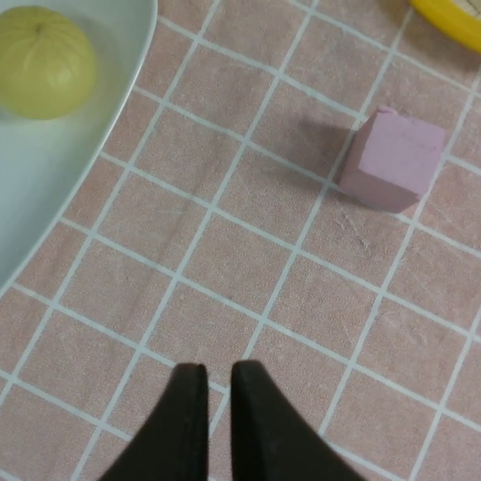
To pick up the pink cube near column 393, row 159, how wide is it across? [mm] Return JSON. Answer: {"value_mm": 41}
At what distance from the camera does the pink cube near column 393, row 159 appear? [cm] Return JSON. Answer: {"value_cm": 28.8}
